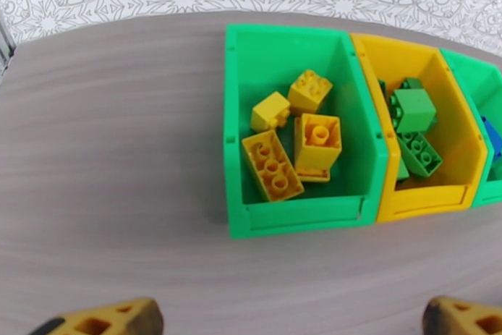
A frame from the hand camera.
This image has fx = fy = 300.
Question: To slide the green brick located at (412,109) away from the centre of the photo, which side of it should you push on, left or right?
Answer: Left.

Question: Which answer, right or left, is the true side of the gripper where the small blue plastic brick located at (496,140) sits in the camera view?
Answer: Right.

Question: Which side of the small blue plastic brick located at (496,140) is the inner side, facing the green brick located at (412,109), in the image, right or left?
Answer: Left.

